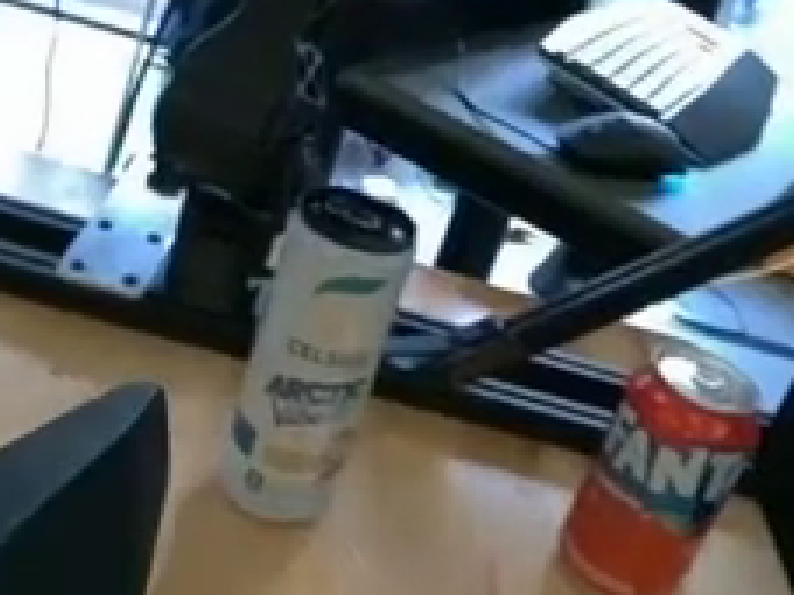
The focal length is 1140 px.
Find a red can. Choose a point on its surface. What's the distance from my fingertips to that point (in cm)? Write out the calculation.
Where the fingertips would meet: pixel (513, 431), depth ≈ 11.0 cm
Red can: pixel (683, 432), depth ≈ 51.8 cm
Forward = object depth − fingertip depth = 51.8 − 11.0 = 40.8 cm
Right of the fingertips ≈ 11.6 cm
Down from the fingertips ≈ 7.2 cm
Distance = √(forward² + right² + down²) = √(40.8² + 11.6² + 7.2²) = 43.0 cm
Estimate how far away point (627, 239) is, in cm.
84.3
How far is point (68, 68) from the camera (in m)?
3.08
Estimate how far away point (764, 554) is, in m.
0.64
